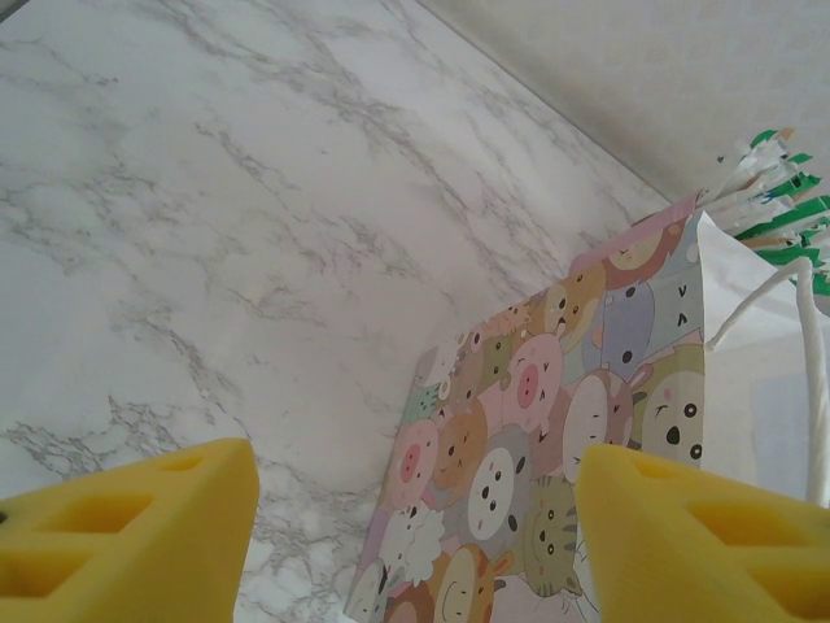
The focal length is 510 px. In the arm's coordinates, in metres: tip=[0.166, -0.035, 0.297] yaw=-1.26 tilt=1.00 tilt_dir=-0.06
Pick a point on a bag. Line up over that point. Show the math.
Bag: at (545, 467)
Going straight down, the gripper lands at: (196, 499)
Gap right in the picture: about 0.135 m
Gap up in the picture: about 0.017 m
Picture right, in the arm's axes = (cos(yaw), sin(yaw)) = (cos(-1.26), sin(-1.26)) = (0.306, -0.952)
Picture up, in the arm's axes = (-sin(yaw), cos(yaw)) = (0.952, 0.306)
Move = gap right * picture right + gap up * picture up = 0.135 * (0.306, -0.952) + 0.017 * (0.952, 0.306) = (0.057, -0.123) m
Target = tip + move = (0.166, -0.035) + (0.057, -0.123) = (0.223, -0.158) m
Distance to move = sqrt(0.057^2 + (-0.123)^2) = 0.136 m
Lined up to begin with (within 0.02 m)? 0.136 >= 0.02, so no
